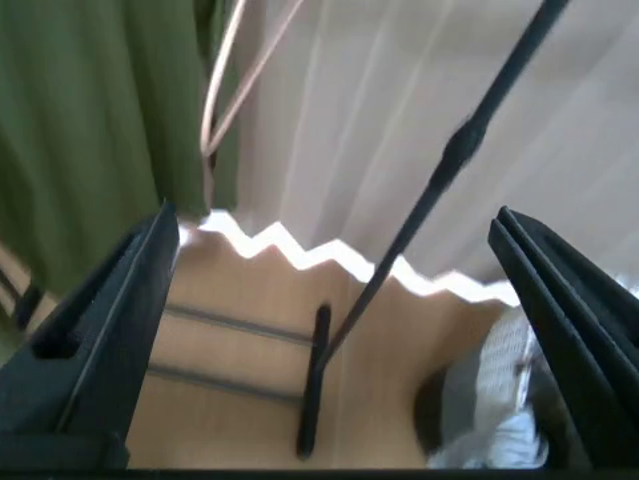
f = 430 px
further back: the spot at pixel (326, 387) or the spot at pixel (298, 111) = The spot at pixel (326, 387).
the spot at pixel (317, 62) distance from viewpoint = 81cm.
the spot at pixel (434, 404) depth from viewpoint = 101cm.
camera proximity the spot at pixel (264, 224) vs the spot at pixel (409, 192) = The spot at pixel (409, 192).
